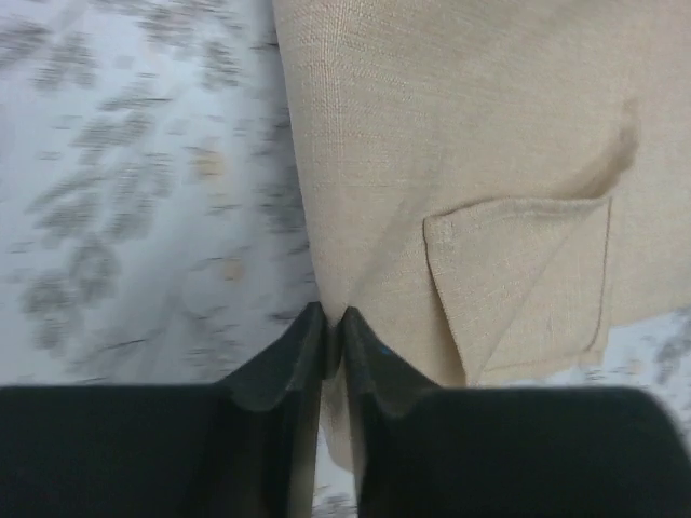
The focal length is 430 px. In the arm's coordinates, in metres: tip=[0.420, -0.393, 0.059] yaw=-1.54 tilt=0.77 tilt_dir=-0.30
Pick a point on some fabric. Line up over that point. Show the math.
Fabric: pixel (490, 148)
Where the gripper would land: (326, 308)
Offset right in the image ~ 0.082 m
Offset up in the image ~ 0.063 m
Image right, in the arm's axes = (cos(yaw), sin(yaw)) = (cos(-1.54), sin(-1.54)) = (0.031, -1.000)
Image up, in the arm's axes = (-sin(yaw), cos(yaw)) = (1.000, 0.031)
Move = offset right * image right + offset up * image up = 0.082 * (0.031, -1.000) + 0.063 * (1.000, 0.031) = (0.066, -0.080) m
Goal = tip + move = (0.420, -0.393) + (0.066, -0.080) = (0.486, -0.473) m
Length of the move = sqrt(0.066**2 + (-0.080)**2) = 0.104 m
Lined up to begin with (within 0.02 m)? 0.104 >= 0.02, so no
